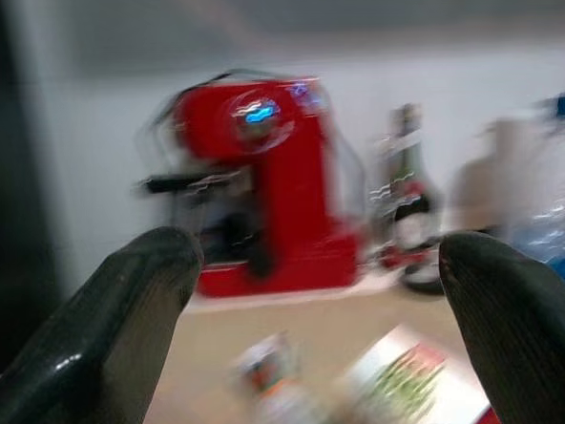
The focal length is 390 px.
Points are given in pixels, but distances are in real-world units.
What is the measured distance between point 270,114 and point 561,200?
1.205 ft

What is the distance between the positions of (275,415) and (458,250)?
0.780 feet

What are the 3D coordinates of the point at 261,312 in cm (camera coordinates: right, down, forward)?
(-2.5, 12.4, 47.8)

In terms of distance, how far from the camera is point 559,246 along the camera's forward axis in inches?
8.30

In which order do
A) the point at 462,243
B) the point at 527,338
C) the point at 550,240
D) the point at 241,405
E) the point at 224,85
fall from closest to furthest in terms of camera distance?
the point at 527,338 < the point at 462,243 < the point at 550,240 < the point at 241,405 < the point at 224,85

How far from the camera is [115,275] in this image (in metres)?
0.069

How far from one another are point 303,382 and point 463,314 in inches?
10.29

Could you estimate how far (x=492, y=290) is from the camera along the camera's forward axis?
2.94 inches

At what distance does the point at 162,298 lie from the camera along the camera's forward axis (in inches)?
3.02

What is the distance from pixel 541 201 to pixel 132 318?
0.226 meters

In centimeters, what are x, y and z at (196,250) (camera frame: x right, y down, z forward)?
(-2.1, 0.9, 9.3)

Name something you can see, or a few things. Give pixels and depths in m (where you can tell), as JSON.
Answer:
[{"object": "dark bottle", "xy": [408, 210], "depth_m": 0.647}, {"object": "red coffee machine", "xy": [264, 203]}]

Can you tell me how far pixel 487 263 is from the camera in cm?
7.7

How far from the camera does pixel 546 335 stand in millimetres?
60

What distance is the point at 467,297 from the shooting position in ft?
0.280

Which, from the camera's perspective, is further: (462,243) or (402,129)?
(402,129)

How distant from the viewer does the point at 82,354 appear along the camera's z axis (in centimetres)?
5.6

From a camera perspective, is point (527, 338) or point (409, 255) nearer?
point (527, 338)
